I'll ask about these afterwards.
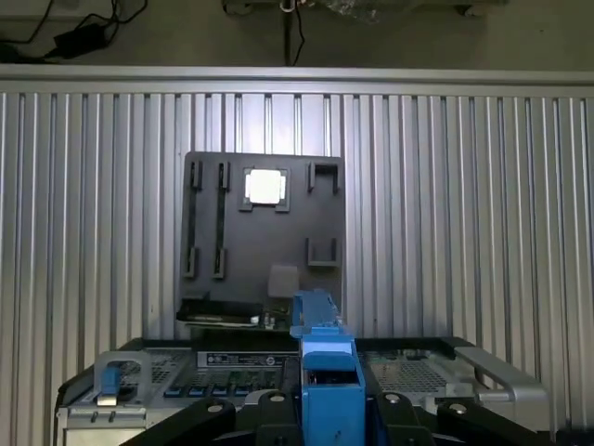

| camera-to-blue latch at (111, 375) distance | 303 millimetres |
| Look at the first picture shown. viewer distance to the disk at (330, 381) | 115 millimetres |
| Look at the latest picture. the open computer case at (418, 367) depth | 391 millimetres |
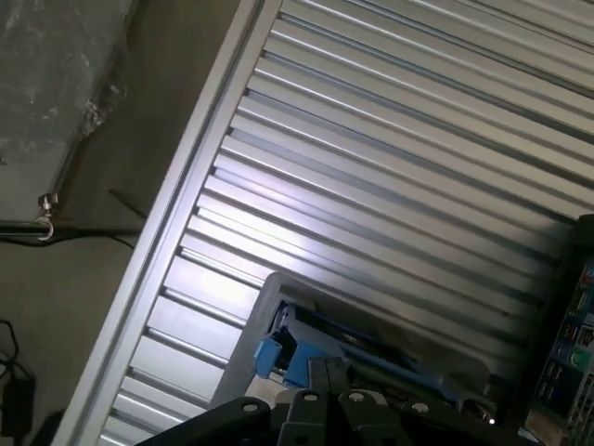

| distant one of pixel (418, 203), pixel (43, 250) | pixel (43, 250) |
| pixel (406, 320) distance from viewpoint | 326 millimetres |
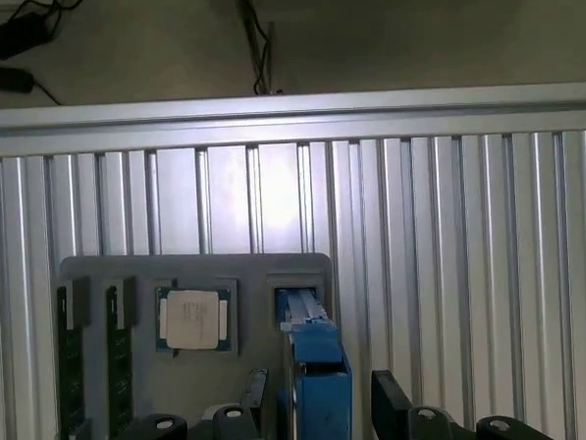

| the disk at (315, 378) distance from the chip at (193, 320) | 155 millimetres |
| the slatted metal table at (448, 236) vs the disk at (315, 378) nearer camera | the disk |
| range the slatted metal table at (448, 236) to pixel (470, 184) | 44 millimetres |
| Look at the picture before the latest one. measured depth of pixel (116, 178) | 1181 millimetres |
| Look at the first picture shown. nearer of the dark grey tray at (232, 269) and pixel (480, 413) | pixel (480, 413) |
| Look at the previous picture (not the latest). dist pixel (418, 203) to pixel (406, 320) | 106 millimetres |
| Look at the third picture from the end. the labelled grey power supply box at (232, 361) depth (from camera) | 444 millimetres |
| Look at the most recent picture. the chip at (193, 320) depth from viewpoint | 269 millimetres |
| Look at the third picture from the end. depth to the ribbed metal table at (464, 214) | 486 millimetres |
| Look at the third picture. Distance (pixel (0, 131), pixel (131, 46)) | 990 millimetres |
